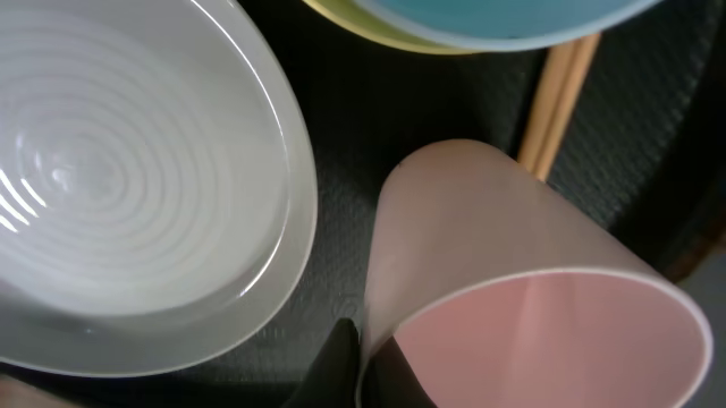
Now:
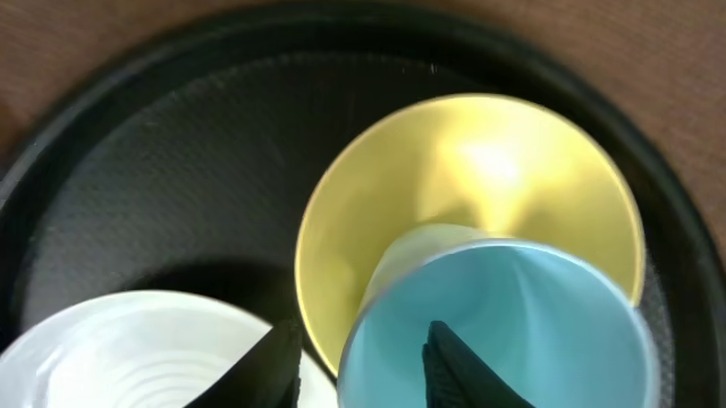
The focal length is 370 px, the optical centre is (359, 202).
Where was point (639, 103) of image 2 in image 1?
out of view
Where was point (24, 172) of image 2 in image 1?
out of view
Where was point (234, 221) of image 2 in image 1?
out of view
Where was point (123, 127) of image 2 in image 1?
out of view
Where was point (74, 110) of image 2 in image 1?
out of view
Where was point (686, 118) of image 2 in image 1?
out of view
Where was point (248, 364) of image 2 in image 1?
on the gripper
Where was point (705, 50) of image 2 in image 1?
out of view
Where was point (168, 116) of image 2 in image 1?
out of view
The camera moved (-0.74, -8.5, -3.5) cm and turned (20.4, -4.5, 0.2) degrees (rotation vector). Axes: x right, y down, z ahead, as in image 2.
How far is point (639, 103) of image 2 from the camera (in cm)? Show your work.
In image 1: out of view, so can't triangulate
Estimated depth ≈ 17.2 cm
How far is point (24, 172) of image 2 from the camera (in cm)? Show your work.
In image 1: out of view, so can't triangulate
Estimated depth ≈ 16.2 cm
